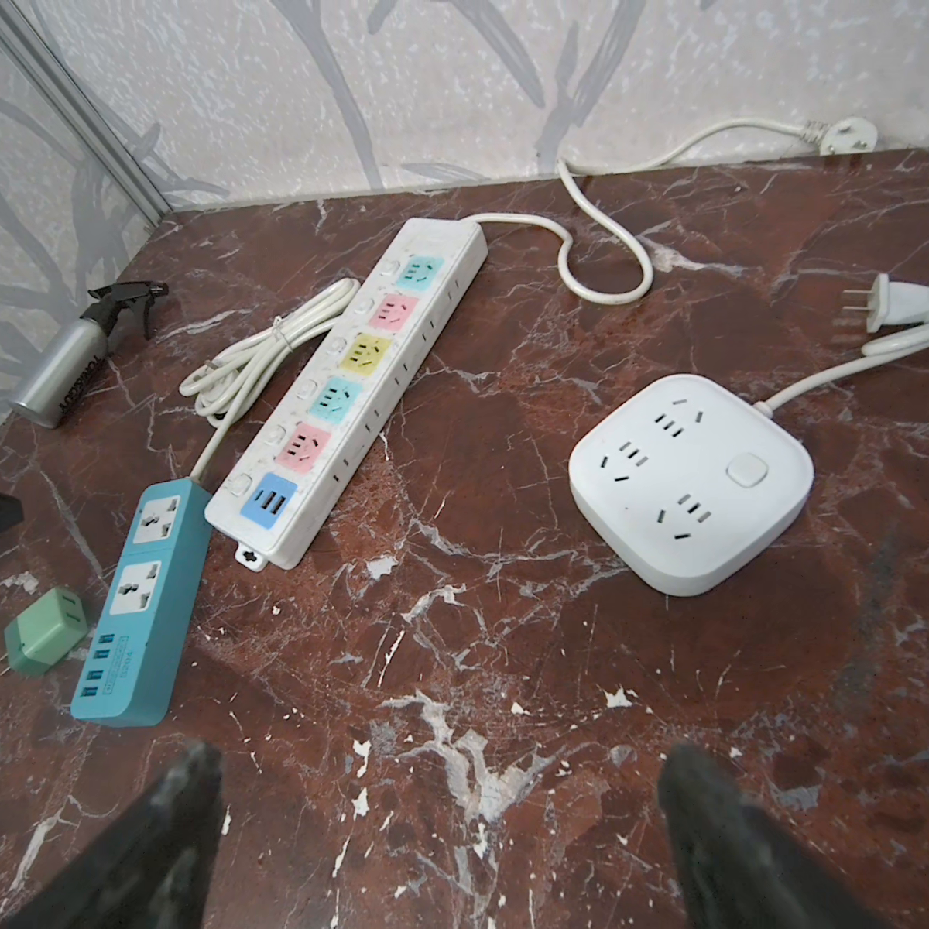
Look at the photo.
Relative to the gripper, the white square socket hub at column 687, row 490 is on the right.
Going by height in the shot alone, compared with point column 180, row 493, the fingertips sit lower.
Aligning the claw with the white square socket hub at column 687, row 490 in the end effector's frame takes 13.3 cm to the right and 4.3 cm down.
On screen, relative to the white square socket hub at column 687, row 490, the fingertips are lower.
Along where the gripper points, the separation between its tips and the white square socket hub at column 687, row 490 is 17.2 cm.
